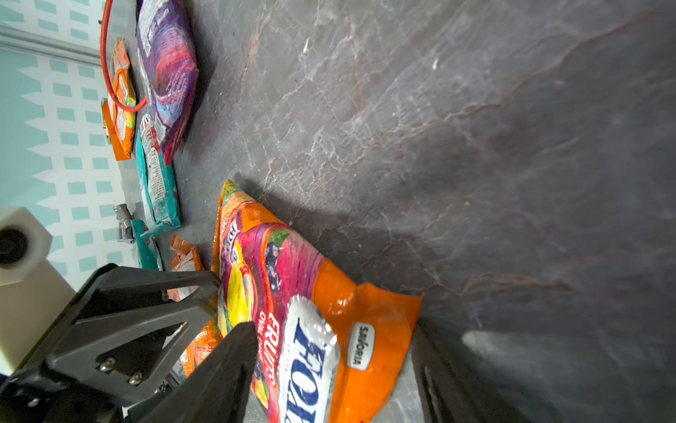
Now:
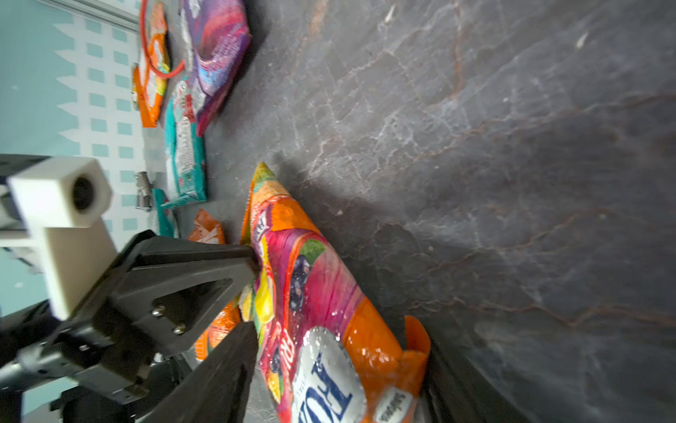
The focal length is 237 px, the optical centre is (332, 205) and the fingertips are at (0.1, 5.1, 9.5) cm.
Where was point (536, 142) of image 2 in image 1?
[418, 148]
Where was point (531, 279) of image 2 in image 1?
[430, 261]
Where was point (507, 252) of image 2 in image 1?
[411, 241]
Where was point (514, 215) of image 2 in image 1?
[412, 210]
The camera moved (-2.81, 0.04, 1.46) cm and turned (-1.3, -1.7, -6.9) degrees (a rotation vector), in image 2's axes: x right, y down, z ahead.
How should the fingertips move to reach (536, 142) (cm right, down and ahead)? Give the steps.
In image 1: (418, 148)
Lens distortion: small
Without the rotation = (418, 148) rotated by (1.3, 1.7, 6.9) degrees = (433, 153)
Shift in x = 433 - 536 = -103 px
Pixels from centre = 433 - 332 = 101 px
Depth = (focal length * move right - pixels from centre * move ahead) / shift = (237 * (-2.81) - 101 * 1.46) / (-103) = (-665.97 - 147.46) / (-103) = -813.43 / (-103) = 7.9 cm
Right of the camera ~ 6.8 cm
Down from the camera ~ -1.9 cm
Offset = (right, down, depth) - fingertips = (6.8, -1.9, 7.9) - (0.1, 5.1, 9.5) = (6.7, -7.0, -1.6) cm
Is that point where the fingertips would close? no
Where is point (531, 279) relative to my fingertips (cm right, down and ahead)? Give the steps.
In image 1: (430, 261)
Lens distortion: small
Without the rotation = (430, 261) rotated by (1.3, 1.7, 6.9) degrees = (431, 268)
Shift in x = 431 - 531 = -100 px
Pixels from centre = 431 - 332 = 99 px
Depth = (focal length * move right - pixels from centre * move ahead) / shift = (237 * (-2.81) - 99 * 1.46) / (-100) = (-665.97 - 144.54) / (-100) = -810.51 / (-100) = 8.1 cm
Right of the camera = (x - centre x) * depth / focal length = (531 - 332) * 8.1 / 237 = 6.8 cm
Down from the camera = (y - centre y) * depth / focal length = (279 - 205) * 8.1 / 237 = 2.5 cm
Offset = (right, down, depth) - fingertips = (6.8, 2.5, 8.1) - (0.1, 5.1, 9.5) = (6.7, -2.6, -1.4) cm
Is that point where the fingertips would close? no
